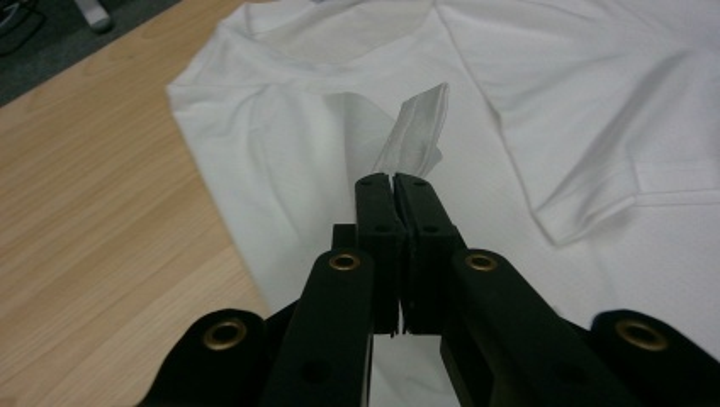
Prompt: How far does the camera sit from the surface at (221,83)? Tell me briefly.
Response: In this image, the depth of the surface at (221,83) is roughly 24.0 cm.

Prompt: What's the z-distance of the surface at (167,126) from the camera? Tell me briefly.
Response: In camera coordinates, the surface at (167,126) has a depth of 22.9 cm.

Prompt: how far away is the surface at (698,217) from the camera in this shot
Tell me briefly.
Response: The surface at (698,217) has a depth from the camera of 17.8 cm.

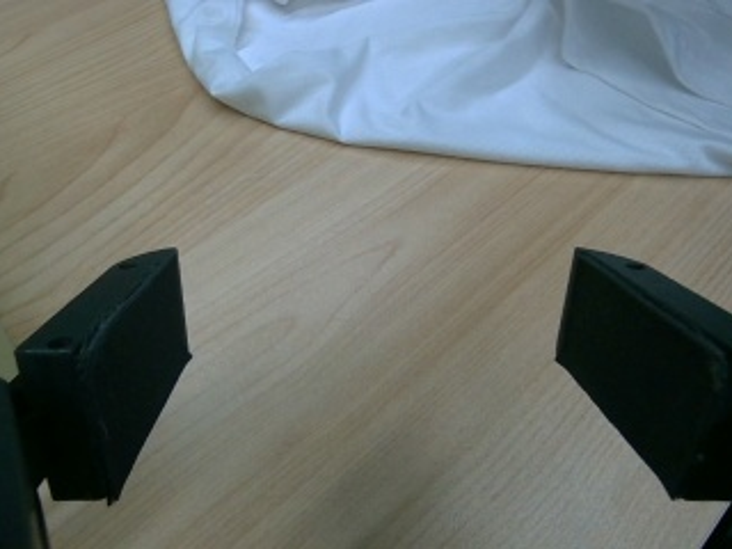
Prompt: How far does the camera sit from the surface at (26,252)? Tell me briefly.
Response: In this image, the depth of the surface at (26,252) is roughly 17.9 cm.

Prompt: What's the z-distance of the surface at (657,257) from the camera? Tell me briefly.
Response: In camera coordinates, the surface at (657,257) has a depth of 19.0 cm.

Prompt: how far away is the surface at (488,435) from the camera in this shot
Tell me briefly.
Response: The surface at (488,435) has a depth from the camera of 15.2 cm.

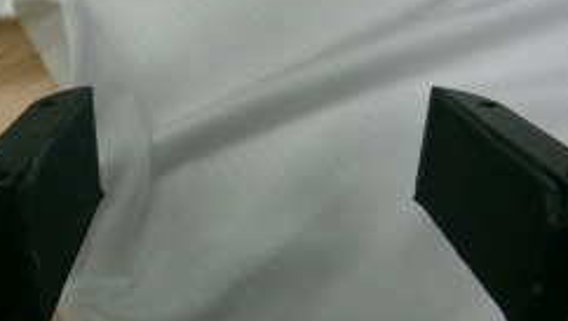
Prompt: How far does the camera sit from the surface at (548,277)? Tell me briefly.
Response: In this image, the depth of the surface at (548,277) is roughly 7.7 cm.

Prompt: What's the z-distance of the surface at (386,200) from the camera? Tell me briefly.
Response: In camera coordinates, the surface at (386,200) has a depth of 13.1 cm.

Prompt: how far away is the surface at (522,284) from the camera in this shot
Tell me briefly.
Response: The surface at (522,284) has a depth from the camera of 8.0 cm.

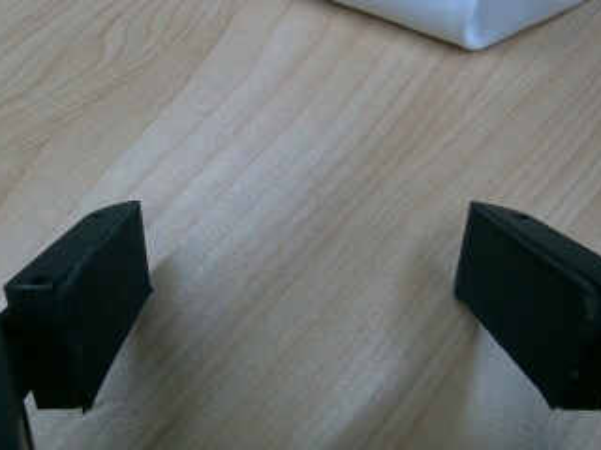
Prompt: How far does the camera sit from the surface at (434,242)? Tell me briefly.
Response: In this image, the depth of the surface at (434,242) is roughly 11.0 cm.

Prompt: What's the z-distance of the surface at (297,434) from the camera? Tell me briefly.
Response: In camera coordinates, the surface at (297,434) has a depth of 8.7 cm.

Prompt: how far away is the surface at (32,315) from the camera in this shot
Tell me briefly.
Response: The surface at (32,315) has a depth from the camera of 5.8 cm.

